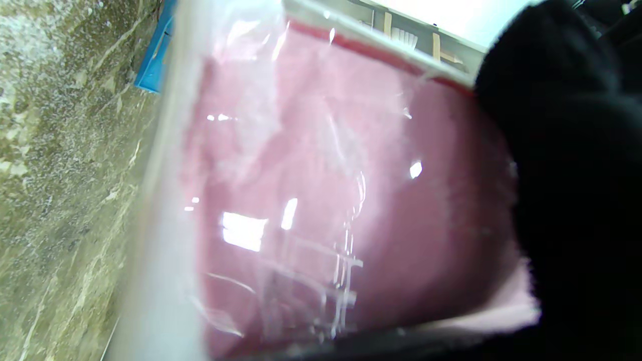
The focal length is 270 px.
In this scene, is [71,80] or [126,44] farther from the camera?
[126,44]

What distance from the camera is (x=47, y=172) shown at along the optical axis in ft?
0.599

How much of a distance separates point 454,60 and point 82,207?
110.3 centimetres

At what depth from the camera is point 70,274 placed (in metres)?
0.246

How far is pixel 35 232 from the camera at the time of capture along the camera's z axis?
187 mm

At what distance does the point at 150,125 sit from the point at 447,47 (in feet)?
3.406

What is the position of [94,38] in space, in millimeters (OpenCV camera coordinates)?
(-150, -97, 187)

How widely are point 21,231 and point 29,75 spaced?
0.328 ft

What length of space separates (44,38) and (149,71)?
4.41 inches

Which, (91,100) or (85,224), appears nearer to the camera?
(91,100)

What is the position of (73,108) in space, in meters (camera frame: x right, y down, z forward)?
(-0.166, -0.050, 0.188)

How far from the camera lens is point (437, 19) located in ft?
3.490

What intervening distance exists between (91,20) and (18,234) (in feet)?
0.484

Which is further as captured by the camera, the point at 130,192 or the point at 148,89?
the point at 130,192

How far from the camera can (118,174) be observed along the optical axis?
277mm

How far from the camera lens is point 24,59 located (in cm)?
14.2

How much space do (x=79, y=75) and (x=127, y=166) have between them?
127mm

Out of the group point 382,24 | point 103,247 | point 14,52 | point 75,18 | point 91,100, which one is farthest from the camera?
point 382,24

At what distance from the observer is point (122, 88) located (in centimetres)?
23.7

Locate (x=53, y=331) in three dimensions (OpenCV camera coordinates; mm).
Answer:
(-235, 138, 244)

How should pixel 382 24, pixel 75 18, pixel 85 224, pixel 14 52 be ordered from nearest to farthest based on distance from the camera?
pixel 14 52 → pixel 75 18 → pixel 85 224 → pixel 382 24

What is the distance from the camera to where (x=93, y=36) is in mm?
184

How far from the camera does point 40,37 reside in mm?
147
